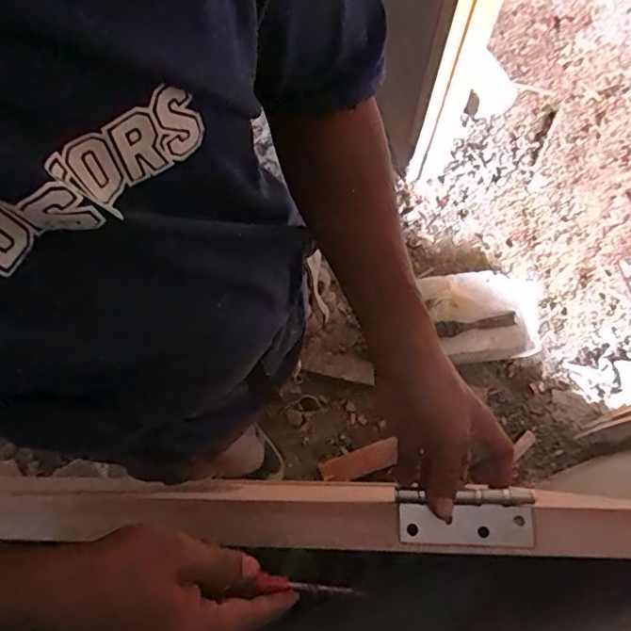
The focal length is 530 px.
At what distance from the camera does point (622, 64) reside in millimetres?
1677

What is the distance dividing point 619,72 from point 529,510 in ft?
5.75

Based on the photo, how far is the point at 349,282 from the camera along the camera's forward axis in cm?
44.1

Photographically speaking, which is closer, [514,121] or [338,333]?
[338,333]

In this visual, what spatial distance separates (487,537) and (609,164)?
59.15 inches

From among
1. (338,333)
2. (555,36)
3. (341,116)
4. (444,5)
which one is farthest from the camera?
(555,36)

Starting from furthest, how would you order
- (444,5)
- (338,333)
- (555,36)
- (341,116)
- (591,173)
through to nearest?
1. (555,36)
2. (591,173)
3. (444,5)
4. (338,333)
5. (341,116)

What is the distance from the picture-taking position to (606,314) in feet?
4.60

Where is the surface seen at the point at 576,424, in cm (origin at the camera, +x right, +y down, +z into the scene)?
(61.8, 25.7, 124.6)

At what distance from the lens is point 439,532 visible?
40.9 centimetres

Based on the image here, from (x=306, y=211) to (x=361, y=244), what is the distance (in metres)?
0.06

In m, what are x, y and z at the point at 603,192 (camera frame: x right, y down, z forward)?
(0.838, -0.358, 1.537)

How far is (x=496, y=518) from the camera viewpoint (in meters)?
0.41

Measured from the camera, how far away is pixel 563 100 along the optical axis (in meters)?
1.65

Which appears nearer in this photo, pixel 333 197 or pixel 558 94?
pixel 333 197

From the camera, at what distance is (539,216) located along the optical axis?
1511 millimetres

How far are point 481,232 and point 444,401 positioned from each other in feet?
3.84

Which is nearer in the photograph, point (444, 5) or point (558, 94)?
point (444, 5)

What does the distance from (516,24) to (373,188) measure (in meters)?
1.70

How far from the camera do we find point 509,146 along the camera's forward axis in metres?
1.58

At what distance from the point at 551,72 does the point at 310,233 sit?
161.9 cm

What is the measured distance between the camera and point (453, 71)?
1119 mm

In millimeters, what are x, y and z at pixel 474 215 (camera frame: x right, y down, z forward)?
(448, -283, 1490)
